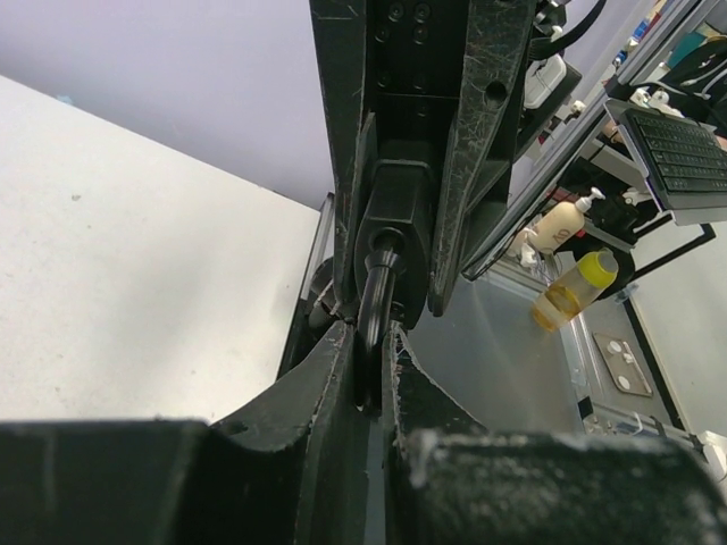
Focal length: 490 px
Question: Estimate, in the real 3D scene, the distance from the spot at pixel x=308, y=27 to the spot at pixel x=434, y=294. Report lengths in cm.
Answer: About 66.1 cm apart.

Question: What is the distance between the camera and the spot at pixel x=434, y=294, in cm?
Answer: It's roughly 17.3 cm from the lens.

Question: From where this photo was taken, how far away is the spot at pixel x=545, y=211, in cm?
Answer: It's 121.4 cm away.

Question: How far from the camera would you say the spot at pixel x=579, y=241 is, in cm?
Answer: 140.1 cm, roughly.

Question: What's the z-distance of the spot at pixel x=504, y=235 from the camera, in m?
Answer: Estimated at 0.869 m.

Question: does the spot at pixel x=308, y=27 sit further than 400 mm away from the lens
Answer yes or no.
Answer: yes

